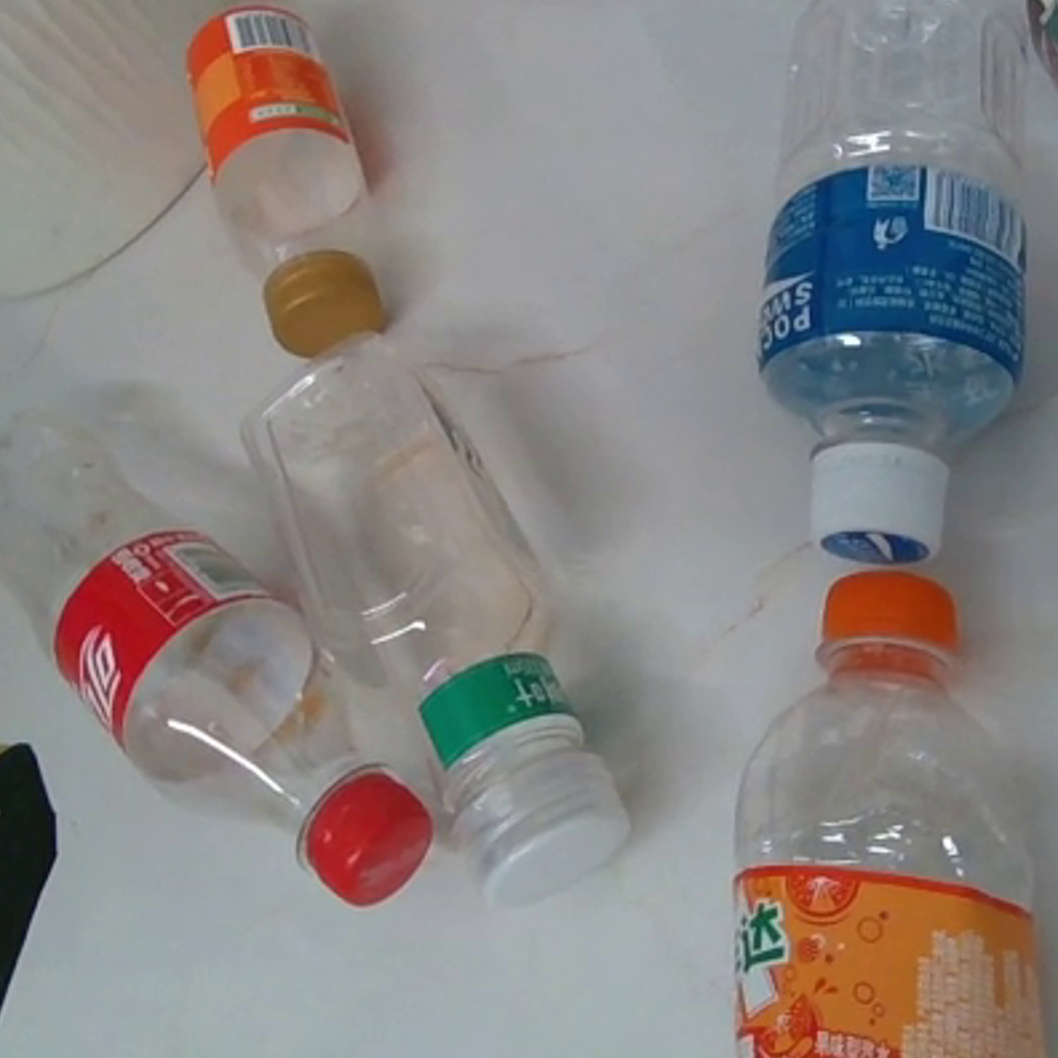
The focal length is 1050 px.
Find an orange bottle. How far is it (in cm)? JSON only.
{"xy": [885, 923], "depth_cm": 19.2}
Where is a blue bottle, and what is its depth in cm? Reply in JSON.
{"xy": [893, 268], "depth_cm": 24.1}
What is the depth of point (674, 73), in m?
0.39
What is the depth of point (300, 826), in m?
0.27
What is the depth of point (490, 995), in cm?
26.8
